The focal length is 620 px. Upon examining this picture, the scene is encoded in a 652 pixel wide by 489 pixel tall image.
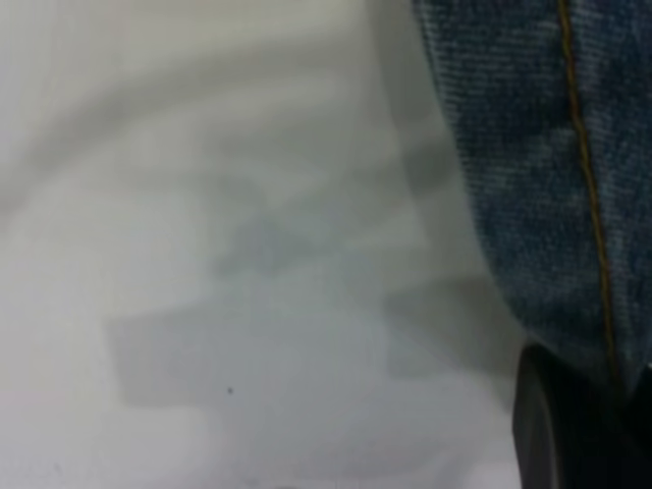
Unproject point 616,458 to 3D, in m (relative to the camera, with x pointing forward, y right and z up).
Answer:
(0.087, 0.039, -0.029)

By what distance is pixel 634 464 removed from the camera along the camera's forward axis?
3.38 inches

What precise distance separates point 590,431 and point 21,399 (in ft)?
0.345

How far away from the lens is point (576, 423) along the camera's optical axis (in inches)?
3.79

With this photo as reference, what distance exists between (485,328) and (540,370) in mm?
14

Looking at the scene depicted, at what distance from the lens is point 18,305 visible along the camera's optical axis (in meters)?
0.117

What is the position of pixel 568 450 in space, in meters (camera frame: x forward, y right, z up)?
(0.089, 0.033, -0.028)

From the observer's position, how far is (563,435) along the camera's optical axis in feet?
0.304

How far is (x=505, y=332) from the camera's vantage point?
124 millimetres

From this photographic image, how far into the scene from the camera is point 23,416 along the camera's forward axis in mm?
127

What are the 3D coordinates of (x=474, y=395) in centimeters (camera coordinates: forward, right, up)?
(13.0, 2.9, -3.0)

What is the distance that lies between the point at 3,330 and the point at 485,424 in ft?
0.321

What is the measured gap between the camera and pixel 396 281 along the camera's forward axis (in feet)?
0.387

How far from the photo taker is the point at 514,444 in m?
0.126

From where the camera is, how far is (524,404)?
0.117 metres
